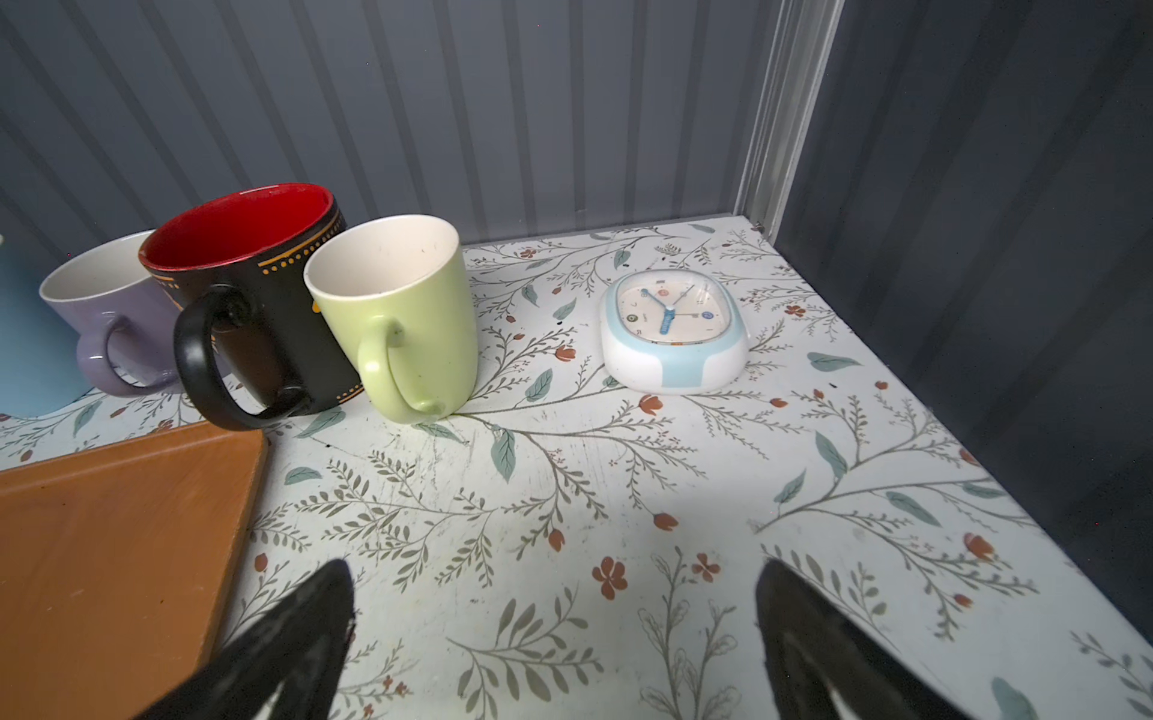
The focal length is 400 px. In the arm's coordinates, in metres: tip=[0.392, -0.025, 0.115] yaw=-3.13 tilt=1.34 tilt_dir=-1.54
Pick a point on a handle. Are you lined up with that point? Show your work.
Handle: at (206, 388)
Spot straight below the gripper: (566, 698)
Error right in the image ≈ -0.163 m
Error up in the image ≈ 0.096 m
Image right, in the arm's axes = (cos(yaw), sin(yaw)) = (cos(-3.13), sin(-3.13)) = (-1.000, -0.012)
Image up, in the arm's axes = (-sin(yaw), cos(yaw)) = (0.012, -1.000)
Move = error right × image right + error up × image up = -0.163 × (-1.000, -0.012) + 0.096 × (0.012, -1.000) = (0.164, -0.094) m
Goal = tip + move = (0.392, -0.025) + (0.164, -0.094) = (0.556, -0.119) m
Distance to move = √(0.164² + (-0.094)²) = 0.189 m
Lined up (within 0.02 m)? 0.189 ≥ 0.02, so no
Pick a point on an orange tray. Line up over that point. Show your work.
Orange tray: at (126, 518)
Spot straight below the gripper: (566, 698)
Error right in the image ≈ -0.248 m
Error up in the image ≈ 0.080 m
Image right, in the arm's axes = (cos(yaw), sin(yaw)) = (cos(-3.13), sin(-3.13)) = (-1.000, -0.012)
Image up, in the arm's axes = (-sin(yaw), cos(yaw)) = (0.012, -1.000)
Move = error right × image right + error up × image up = -0.248 × (-1.000, -0.012) + 0.080 × (0.012, -1.000) = (0.249, -0.077) m
Goal = tip + move = (0.392, -0.025) + (0.249, -0.077) = (0.641, -0.102) m
Distance to move = √(0.249² + (-0.077)²) = 0.261 m
Lined up before moving (within 0.02 m)? 0.261 ≥ 0.02, so no
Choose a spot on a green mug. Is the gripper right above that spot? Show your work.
Green mug: at (410, 261)
Spot straight below the gripper: (566, 698)
Error right in the image ≈ -0.092 m
Error up in the image ≈ 0.195 m
Image right, in the arm's axes = (cos(yaw), sin(yaw)) = (cos(-3.13), sin(-3.13)) = (-1.000, -0.012)
Image up, in the arm's axes = (-sin(yaw), cos(yaw)) = (0.012, -1.000)
Move = error right × image right + error up × image up = -0.092 × (-1.000, -0.012) + 0.195 × (0.012, -1.000) = (0.094, -0.194) m
Goal = tip + move = (0.392, -0.025) + (0.094, -0.194) = (0.486, -0.219) m
Distance to move = √(0.094² + (-0.194)²) = 0.216 m
Lined up (within 0.02 m)? 0.216 ≥ 0.02, so no
